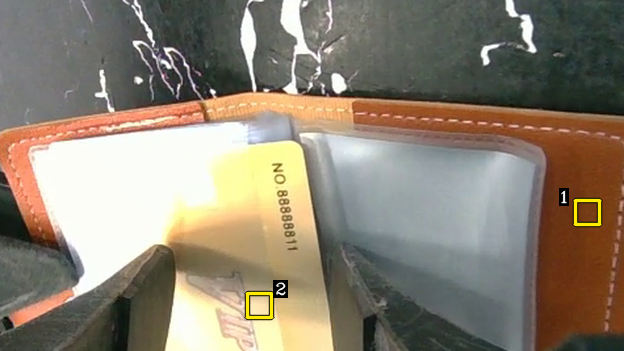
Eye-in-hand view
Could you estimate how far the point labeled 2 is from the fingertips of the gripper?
around 1.5cm
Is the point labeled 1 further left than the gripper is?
no
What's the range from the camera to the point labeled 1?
around 10.8cm
